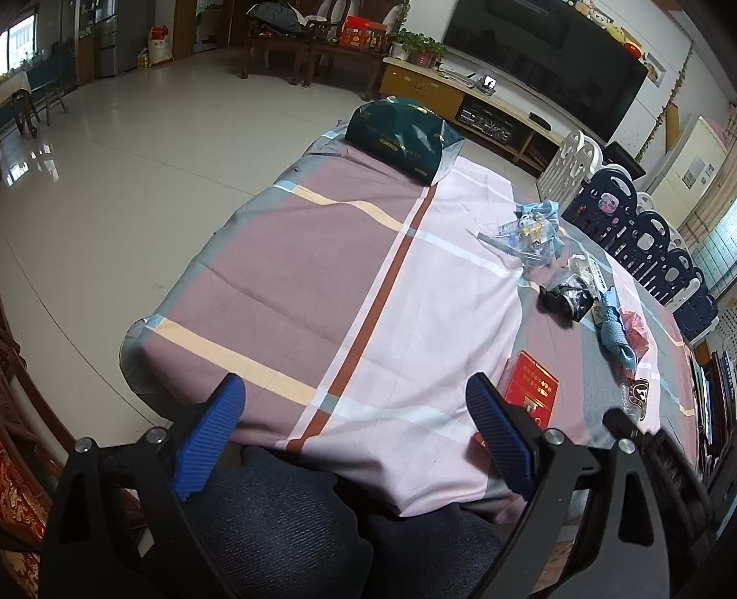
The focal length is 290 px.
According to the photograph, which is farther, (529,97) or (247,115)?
(529,97)

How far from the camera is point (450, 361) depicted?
238 millimetres

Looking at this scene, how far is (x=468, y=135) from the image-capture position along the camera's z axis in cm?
196.1

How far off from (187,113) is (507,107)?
2323 mm

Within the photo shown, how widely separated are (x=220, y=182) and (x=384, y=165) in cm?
96.0

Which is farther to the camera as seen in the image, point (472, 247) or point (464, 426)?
point (472, 247)

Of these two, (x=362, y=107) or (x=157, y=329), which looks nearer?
(x=157, y=329)

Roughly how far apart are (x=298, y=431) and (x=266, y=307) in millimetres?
99

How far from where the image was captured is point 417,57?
5.397 ft

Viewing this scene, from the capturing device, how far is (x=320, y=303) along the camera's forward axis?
23.6cm

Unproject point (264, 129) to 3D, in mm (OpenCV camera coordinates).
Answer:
(-573, -957, 1361)

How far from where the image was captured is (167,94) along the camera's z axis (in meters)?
1.523

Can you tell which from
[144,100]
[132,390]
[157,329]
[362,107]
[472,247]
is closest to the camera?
[157,329]

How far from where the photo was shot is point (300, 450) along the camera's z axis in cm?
16.6

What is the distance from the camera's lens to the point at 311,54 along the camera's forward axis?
168.8 centimetres

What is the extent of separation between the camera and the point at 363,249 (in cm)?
28.3

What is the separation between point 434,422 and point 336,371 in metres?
0.081

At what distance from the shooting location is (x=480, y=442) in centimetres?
19.7

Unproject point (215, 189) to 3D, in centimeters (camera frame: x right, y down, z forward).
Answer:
(-61.9, -45.0, 100.8)

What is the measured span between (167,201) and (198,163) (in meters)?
0.295

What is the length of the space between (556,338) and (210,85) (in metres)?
2.803

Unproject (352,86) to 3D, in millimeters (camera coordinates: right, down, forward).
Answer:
(-114, -1889, 2087)

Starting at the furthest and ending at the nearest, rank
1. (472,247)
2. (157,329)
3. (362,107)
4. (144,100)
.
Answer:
(144,100)
(362,107)
(472,247)
(157,329)
